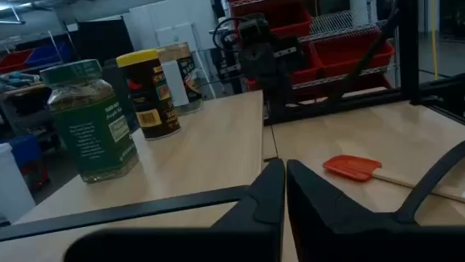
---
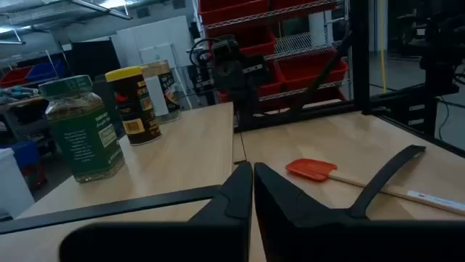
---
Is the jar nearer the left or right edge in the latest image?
Left.
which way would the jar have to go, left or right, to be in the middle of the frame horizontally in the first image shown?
Right.
